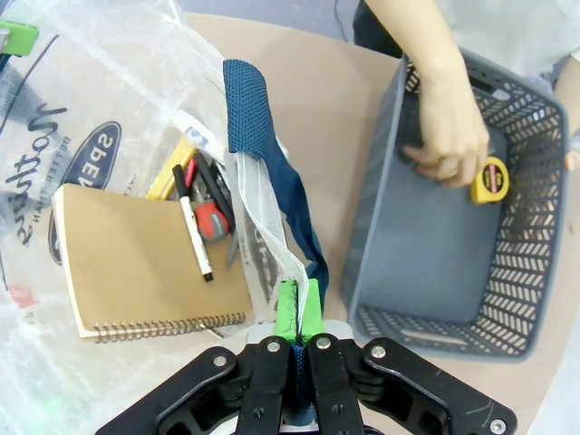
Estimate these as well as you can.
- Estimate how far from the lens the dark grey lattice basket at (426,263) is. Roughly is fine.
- 16in.
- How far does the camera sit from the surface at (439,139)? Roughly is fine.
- 12in.
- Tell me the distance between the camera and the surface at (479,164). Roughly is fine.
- 13in.
